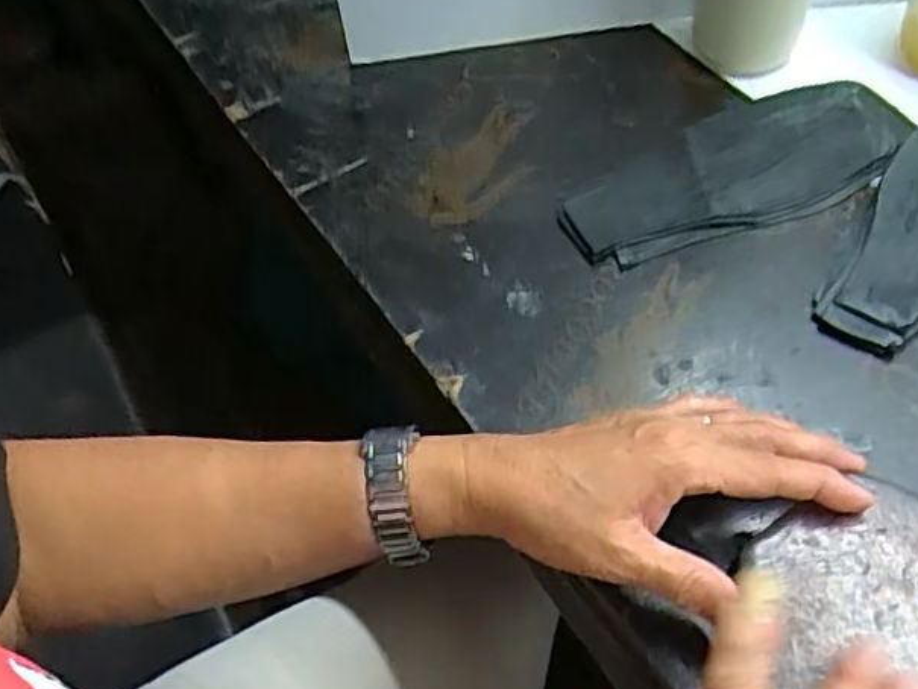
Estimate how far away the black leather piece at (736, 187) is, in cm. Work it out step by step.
Edge pixels: (560, 225), (912, 123)
True size ~ 20.1 cm
Size in pixels = sqrt((912 - 560)**2 + (225 - 123)**2) = 366 px
Focal length ~ 850 px
Distance = focal length * true size / size in pixels = 850 * 20.1 / 366 = 46.7 cm
